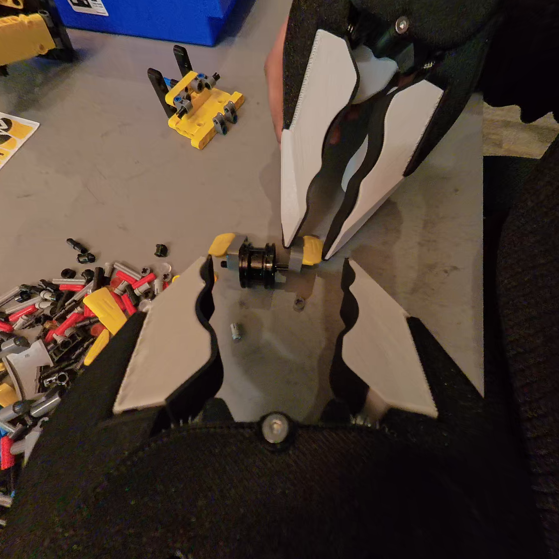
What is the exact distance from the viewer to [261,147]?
8.07 inches

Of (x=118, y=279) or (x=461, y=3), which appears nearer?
(x=461, y=3)

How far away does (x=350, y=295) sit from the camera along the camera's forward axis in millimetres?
100

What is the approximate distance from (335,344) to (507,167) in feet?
1.072

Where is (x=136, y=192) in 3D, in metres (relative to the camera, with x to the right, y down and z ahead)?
(-0.117, -0.071, 0.192)

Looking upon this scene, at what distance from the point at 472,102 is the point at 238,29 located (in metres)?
0.253

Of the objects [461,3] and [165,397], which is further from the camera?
[461,3]

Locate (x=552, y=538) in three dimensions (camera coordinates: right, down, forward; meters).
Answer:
(0.123, 0.116, 0.105)

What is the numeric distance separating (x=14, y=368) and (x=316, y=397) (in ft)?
0.615

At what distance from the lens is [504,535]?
0.135ft

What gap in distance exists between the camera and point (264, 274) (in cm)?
14.2

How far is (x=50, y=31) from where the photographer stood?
0.713 ft

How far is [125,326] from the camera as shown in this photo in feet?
0.274

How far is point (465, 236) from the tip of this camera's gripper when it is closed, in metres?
0.140

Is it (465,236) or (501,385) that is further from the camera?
(465,236)

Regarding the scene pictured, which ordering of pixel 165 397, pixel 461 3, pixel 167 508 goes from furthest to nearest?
1. pixel 461 3
2. pixel 165 397
3. pixel 167 508

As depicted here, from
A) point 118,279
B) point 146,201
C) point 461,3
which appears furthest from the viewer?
point 146,201

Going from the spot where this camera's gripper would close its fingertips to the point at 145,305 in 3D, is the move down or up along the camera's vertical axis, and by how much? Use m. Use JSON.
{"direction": "down", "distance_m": 0.032}

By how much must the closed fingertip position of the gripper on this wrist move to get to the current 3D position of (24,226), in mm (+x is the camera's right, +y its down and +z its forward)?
(-200, -27, 31)

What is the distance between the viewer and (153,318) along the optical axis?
0.282 feet

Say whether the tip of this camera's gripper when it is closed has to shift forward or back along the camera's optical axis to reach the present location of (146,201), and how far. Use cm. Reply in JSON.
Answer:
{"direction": "forward", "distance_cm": 3.7}

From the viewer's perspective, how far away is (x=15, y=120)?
221mm

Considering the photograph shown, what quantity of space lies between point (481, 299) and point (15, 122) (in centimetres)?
42.1

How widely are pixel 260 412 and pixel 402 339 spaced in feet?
0.326

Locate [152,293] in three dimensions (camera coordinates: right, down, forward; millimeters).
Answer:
(-87, 10, 161)

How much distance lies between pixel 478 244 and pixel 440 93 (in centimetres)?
10.8

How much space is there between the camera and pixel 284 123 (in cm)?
11.7
